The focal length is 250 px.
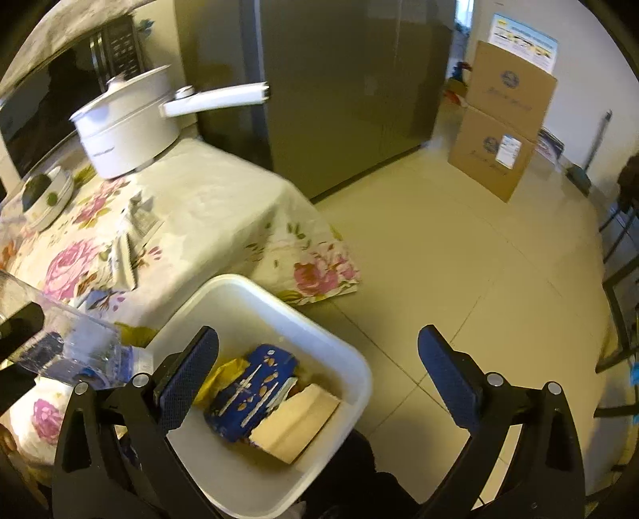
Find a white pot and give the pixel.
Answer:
(127, 123)

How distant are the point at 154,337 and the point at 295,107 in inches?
18.60

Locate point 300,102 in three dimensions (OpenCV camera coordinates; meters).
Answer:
(-0.039, -0.326, 0.429)

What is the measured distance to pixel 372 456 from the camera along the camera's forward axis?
1.041 feet

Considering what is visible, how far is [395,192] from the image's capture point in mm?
771

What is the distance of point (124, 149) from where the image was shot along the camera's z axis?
303 millimetres

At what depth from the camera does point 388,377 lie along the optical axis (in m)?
0.445

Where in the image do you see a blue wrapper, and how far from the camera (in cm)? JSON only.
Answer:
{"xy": [255, 387], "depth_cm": 33.6}

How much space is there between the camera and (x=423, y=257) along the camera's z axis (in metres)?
0.618

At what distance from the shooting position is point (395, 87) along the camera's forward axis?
58.1 centimetres

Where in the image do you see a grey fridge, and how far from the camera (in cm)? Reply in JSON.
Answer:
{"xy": [340, 92], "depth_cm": 47.5}

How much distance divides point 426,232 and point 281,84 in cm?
54.6

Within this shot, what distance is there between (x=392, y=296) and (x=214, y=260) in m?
0.421

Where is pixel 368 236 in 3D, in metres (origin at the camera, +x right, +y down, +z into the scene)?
(0.133, -0.066, 0.654)

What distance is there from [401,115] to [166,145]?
2.341 feet

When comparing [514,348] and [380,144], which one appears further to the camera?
[380,144]

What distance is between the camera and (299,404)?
0.299 metres

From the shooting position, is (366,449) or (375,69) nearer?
(366,449)

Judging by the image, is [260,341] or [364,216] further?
[364,216]

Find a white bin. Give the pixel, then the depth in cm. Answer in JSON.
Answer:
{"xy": [279, 303], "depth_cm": 25.8}

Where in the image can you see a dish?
(43, 196)

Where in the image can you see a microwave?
(80, 80)

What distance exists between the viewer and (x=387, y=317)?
1.709ft
